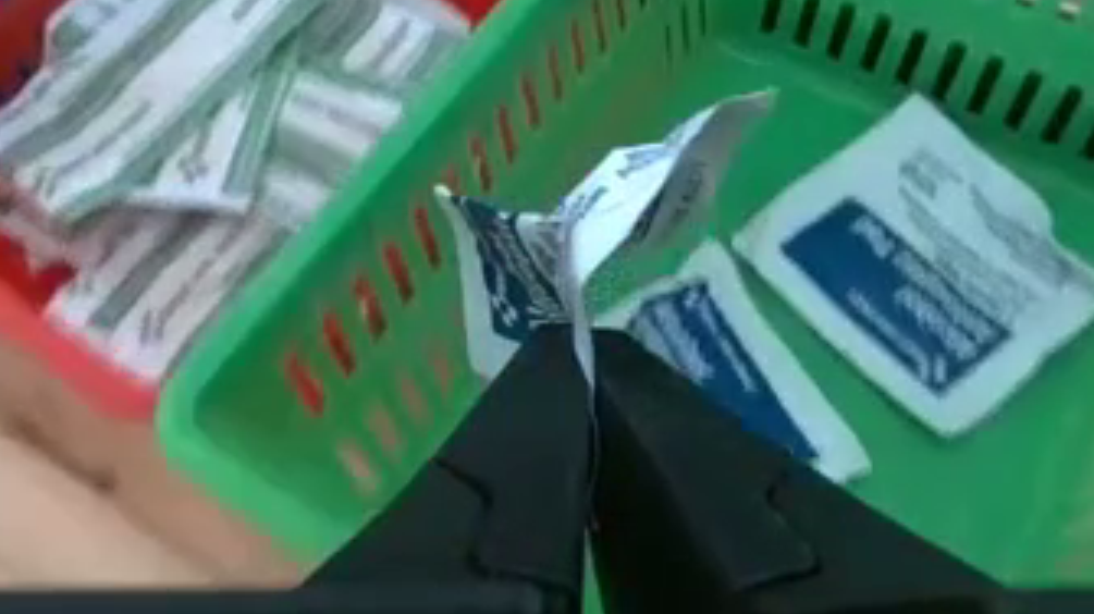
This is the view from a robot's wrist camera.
**Question:** Check whether the small white packet at x=906, y=246 measures more than 77 millimeters from side to side. Return a boolean.
**Answer:** false

**Question:** What's the depth to the small white packet at x=906, y=246? [millimeters] Use a full sentence.
**Answer:** Looking through the camera, the small white packet at x=906, y=246 is about 188 millimeters away.

